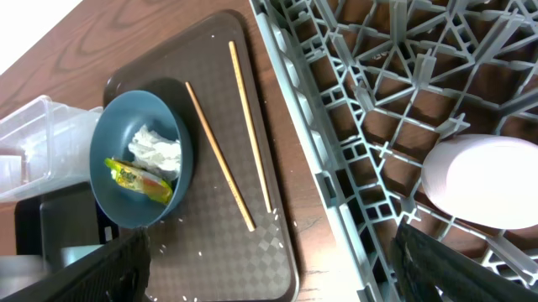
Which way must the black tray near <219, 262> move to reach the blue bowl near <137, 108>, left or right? Left
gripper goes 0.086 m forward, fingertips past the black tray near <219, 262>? Nope
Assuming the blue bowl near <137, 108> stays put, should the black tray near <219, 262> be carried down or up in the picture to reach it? Up
